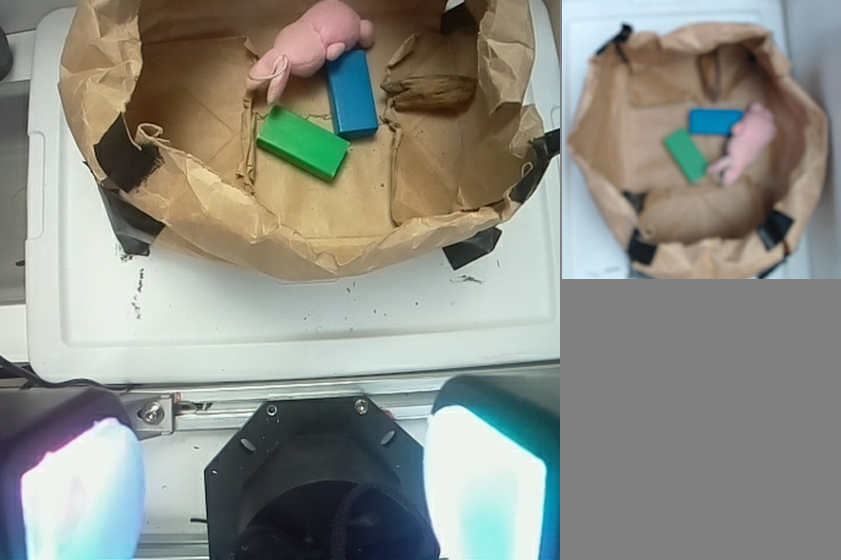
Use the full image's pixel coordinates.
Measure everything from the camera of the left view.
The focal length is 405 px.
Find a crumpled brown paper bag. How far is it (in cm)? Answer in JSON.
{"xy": [264, 235], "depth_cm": 16.7}
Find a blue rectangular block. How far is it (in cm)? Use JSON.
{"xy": [351, 92], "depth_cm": 28.5}
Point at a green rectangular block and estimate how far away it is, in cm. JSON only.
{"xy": [302, 142], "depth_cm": 28.4}
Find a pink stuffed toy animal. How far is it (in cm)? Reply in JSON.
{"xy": [312, 40], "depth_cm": 26.5}
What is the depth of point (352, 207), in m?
0.294
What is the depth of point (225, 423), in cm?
28.4
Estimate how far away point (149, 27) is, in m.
0.289
